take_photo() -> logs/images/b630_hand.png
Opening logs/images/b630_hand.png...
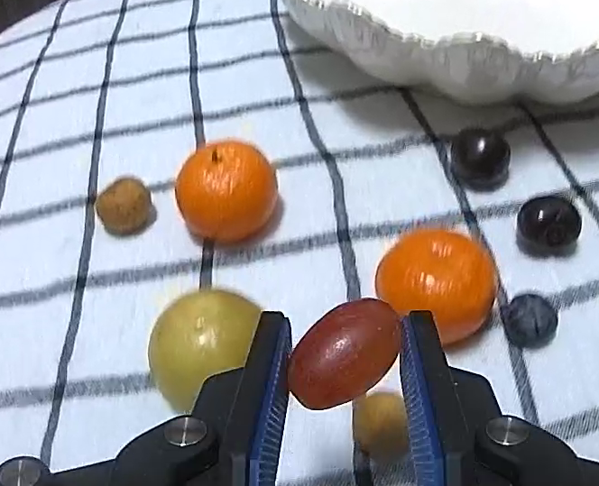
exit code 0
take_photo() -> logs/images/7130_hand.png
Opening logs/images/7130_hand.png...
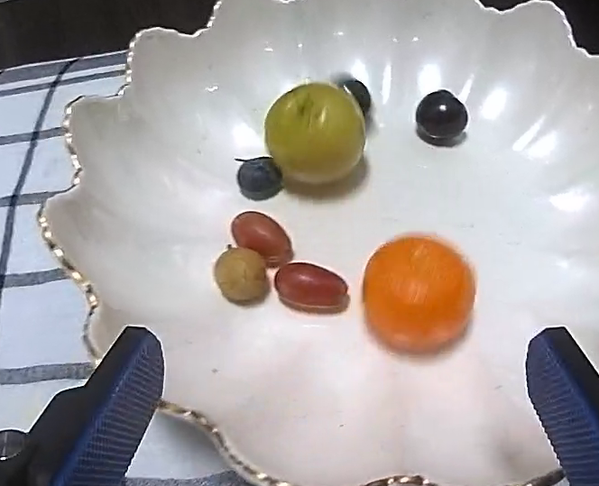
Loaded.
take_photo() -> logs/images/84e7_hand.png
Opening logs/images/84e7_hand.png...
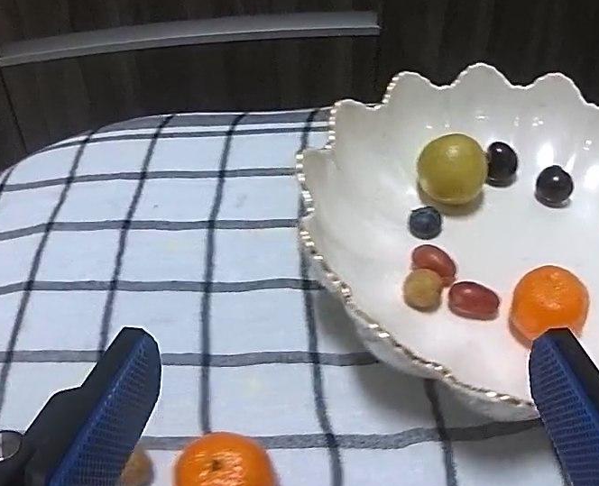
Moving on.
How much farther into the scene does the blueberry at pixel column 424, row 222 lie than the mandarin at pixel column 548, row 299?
That's about 7.6 cm.
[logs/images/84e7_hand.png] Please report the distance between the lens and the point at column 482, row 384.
Its depth is about 26.8 cm.
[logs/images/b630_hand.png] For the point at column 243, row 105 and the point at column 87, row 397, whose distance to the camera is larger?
That would be the point at column 243, row 105.
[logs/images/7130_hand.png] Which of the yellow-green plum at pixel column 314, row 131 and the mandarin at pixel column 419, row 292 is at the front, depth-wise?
Closer: the mandarin
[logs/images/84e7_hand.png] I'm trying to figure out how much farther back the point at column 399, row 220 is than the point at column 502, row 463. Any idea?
It's 11.4 cm farther away.
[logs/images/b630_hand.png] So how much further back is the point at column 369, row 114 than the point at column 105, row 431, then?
10.2 cm, approximately.
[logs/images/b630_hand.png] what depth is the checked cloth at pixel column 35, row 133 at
31.4 cm or so.
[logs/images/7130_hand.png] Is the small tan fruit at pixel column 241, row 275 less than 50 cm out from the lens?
Yes.
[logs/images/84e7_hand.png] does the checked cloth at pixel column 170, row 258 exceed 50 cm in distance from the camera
No.
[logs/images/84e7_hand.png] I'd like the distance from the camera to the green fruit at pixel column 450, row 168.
That's 34.8 cm.
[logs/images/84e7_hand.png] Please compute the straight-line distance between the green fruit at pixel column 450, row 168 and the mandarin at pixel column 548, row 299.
I'd say 11.5 cm.
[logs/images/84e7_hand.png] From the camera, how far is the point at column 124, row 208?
It's about 38.6 cm away.
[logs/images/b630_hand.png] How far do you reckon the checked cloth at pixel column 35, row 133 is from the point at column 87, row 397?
Roughly 18.6 cm.
